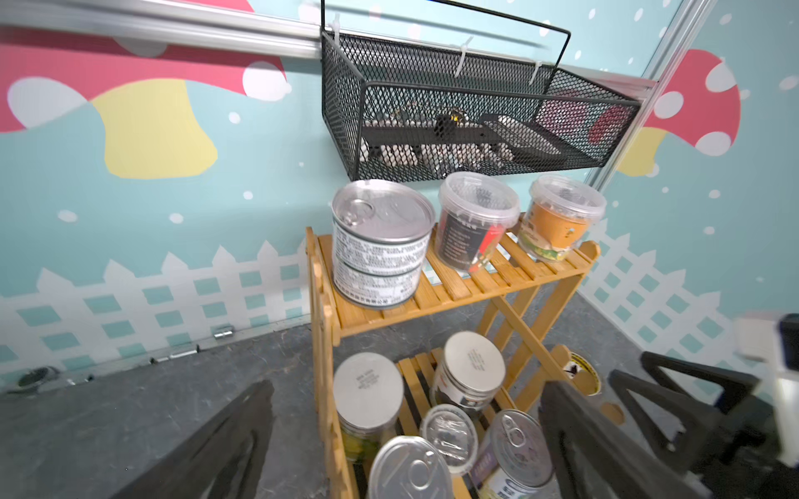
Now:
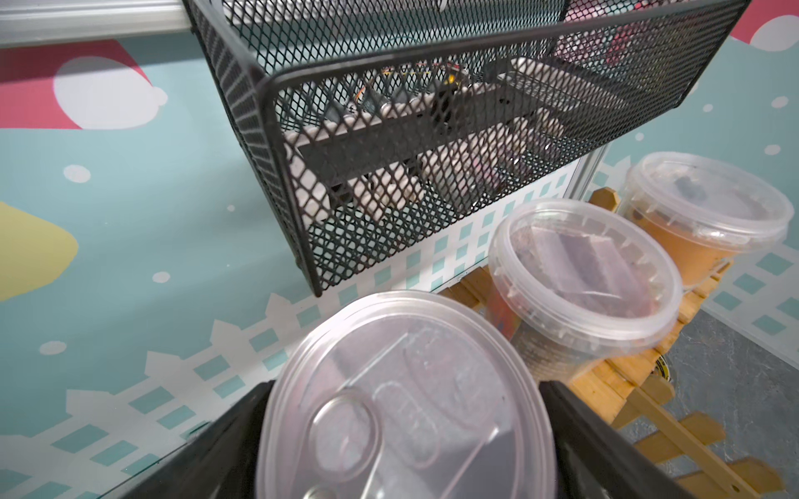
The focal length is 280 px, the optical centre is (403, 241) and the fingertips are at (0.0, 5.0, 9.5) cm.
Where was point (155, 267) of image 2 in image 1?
[248, 187]
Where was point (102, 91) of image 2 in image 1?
[263, 80]
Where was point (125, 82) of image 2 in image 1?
[275, 78]
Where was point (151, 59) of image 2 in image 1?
[292, 70]
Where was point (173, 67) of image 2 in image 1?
[301, 76]
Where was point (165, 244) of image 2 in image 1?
[258, 174]
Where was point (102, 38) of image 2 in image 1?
[274, 55]
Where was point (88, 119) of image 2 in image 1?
[252, 91]
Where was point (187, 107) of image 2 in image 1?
[300, 98]
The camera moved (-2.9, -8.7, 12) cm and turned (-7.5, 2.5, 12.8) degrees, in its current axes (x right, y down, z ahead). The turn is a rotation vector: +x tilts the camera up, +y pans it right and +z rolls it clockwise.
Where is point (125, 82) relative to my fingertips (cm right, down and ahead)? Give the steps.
Match in image 1: (275, 78)
Lens distortion: small, but non-square pixels can throw off triangulation
Depth ~ 17.3 cm
Right of the camera ~ -17.3 cm
Down from the camera ~ -9.2 cm
Offset = (right, down, depth) - fingertips = (-17.3, -9.2, 17.3) - (0.0, 5.0, 9.5) = (-17.3, -14.2, 7.8) cm
Between the fingers? no
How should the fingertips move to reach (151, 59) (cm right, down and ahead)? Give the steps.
Match in image 1: (292, 70)
Lens distortion: small, but non-square pixels can throw off triangulation
Depth ~ 17.4 cm
Right of the camera ~ -15.8 cm
Down from the camera ~ -10.6 cm
Offset = (right, down, depth) - fingertips = (-15.8, -10.6, 17.4) - (0.0, 5.0, 9.5) = (-15.8, -15.6, 7.9) cm
Between the fingers? no
